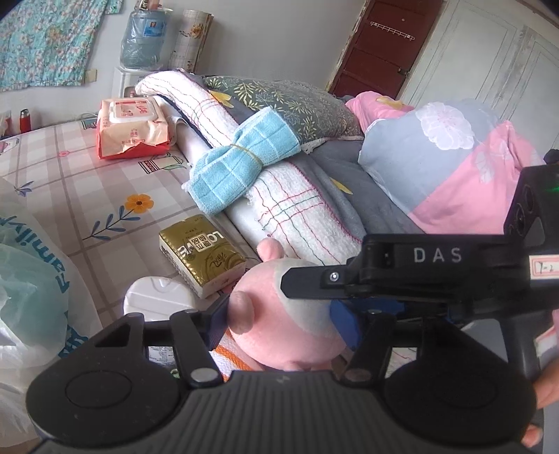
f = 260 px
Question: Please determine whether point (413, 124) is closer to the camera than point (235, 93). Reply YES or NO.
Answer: YES

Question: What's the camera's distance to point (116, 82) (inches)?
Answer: 49 in

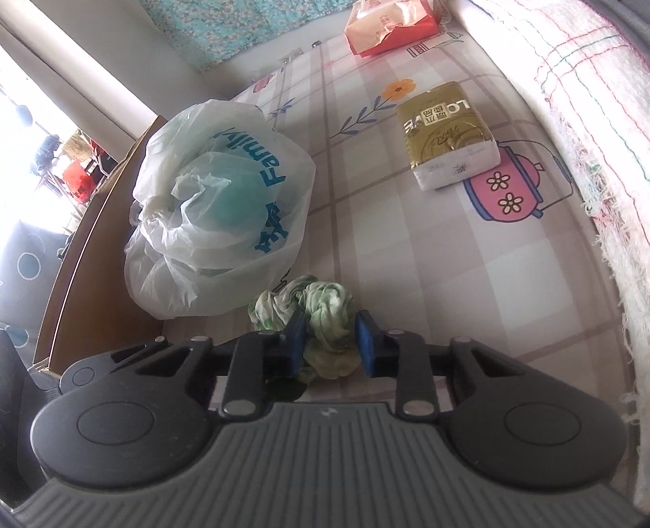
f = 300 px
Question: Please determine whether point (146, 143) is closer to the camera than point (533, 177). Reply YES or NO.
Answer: NO

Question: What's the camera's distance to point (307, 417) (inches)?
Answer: 2 in

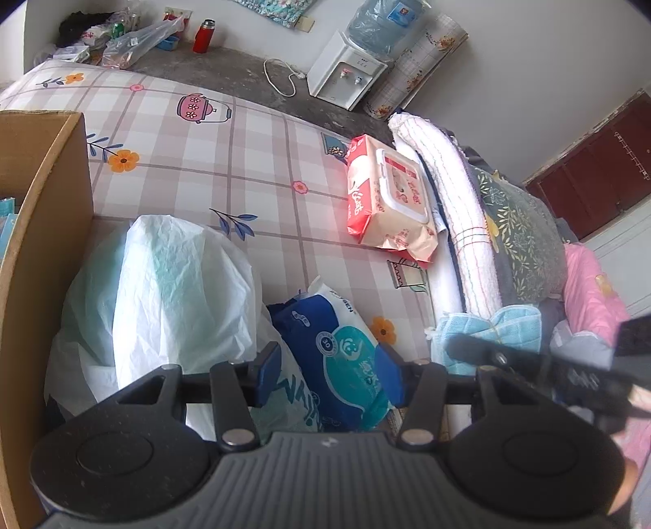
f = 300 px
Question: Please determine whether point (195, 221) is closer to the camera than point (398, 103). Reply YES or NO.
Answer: YES

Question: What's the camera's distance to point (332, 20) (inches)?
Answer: 47 in

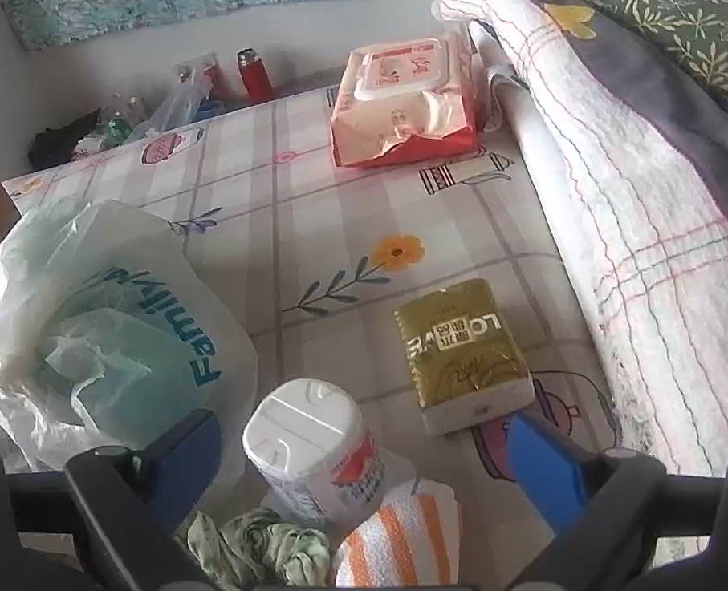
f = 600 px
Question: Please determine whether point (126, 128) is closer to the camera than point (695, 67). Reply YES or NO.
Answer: NO

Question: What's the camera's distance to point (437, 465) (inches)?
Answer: 11 in

